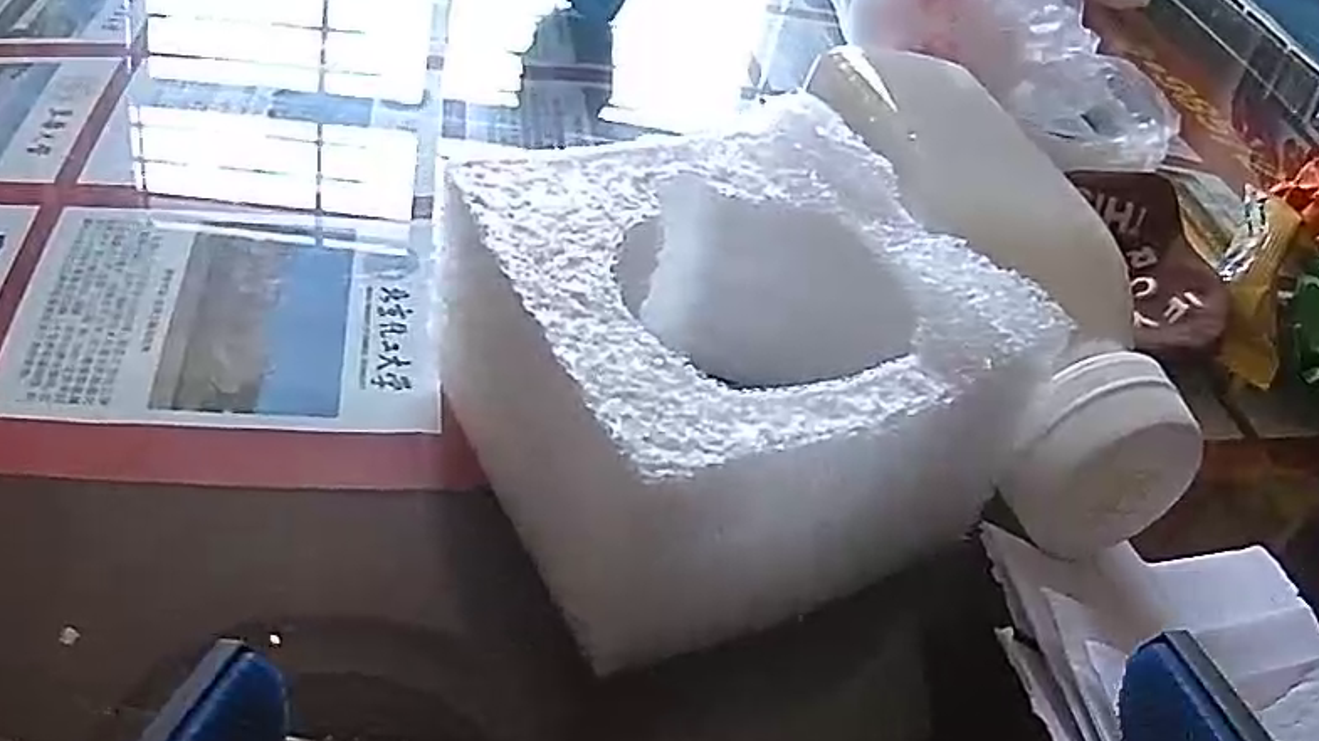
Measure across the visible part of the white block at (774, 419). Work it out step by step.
Physical span ~ 9.0 cm
Edges: (692, 138), (827, 601)
Apparent span = sqrt((827 - 692)**2 + (601 - 138)**2) = 482 px
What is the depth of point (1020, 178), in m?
0.22
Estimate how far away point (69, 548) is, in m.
0.15
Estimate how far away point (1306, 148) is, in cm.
47.2
